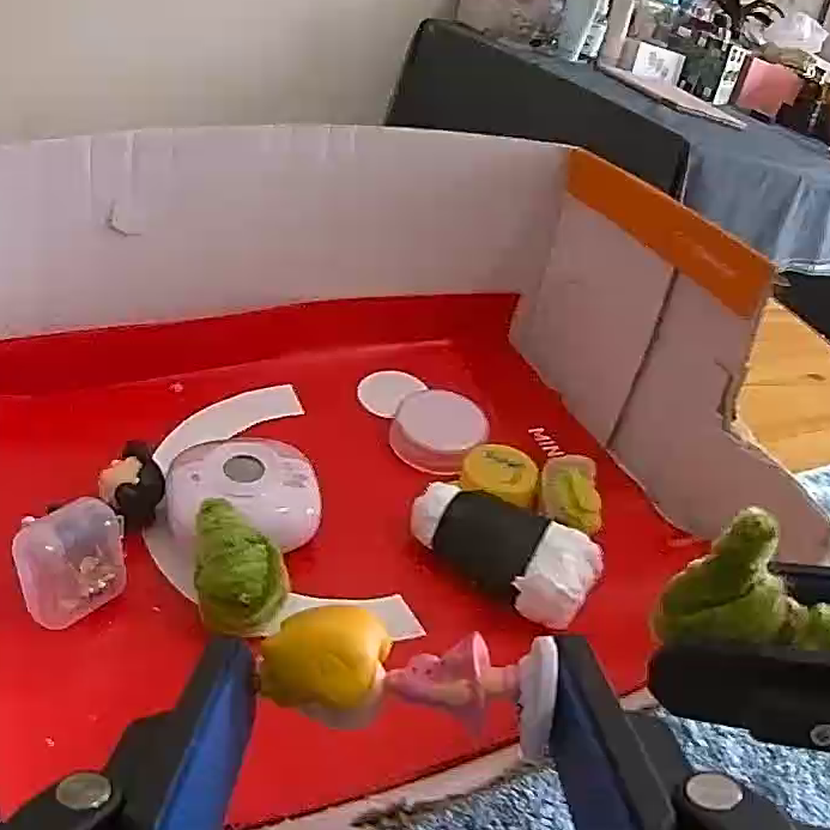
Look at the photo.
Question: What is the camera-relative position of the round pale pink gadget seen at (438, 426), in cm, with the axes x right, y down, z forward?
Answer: (1.7, -1.5, 29.4)

